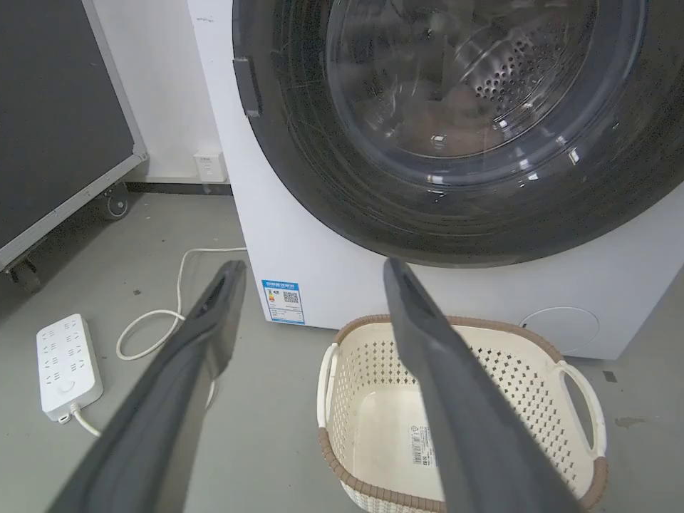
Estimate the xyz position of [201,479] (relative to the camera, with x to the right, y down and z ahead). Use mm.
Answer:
(-207, 332, 502)

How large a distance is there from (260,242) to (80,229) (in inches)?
36.59

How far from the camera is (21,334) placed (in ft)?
2.440

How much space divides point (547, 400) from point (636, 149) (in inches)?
12.56

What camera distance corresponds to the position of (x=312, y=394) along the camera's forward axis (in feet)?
1.966

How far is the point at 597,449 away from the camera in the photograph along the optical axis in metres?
0.366

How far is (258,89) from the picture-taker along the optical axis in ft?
1.252

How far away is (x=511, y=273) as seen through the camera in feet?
1.687

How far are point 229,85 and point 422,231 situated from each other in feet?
0.994

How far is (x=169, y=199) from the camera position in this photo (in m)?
1.231

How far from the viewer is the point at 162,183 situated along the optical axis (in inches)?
48.77

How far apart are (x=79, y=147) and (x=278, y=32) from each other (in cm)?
85.8

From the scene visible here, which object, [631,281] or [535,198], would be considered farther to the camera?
[631,281]

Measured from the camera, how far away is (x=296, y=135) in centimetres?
41.2

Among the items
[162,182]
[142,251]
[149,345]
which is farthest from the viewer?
[162,182]

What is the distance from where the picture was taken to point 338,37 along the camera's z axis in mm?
378

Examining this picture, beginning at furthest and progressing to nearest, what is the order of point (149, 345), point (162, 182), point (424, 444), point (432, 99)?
point (162, 182), point (149, 345), point (424, 444), point (432, 99)

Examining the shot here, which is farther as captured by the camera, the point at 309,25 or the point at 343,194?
the point at 343,194

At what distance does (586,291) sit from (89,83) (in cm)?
125.5

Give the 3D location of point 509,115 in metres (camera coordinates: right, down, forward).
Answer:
(0.199, -0.167, 0.417)

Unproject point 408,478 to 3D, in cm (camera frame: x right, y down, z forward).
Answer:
(9.2, 30.9, 49.1)

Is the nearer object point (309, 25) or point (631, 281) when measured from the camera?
point (309, 25)

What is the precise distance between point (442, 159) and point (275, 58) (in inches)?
9.56
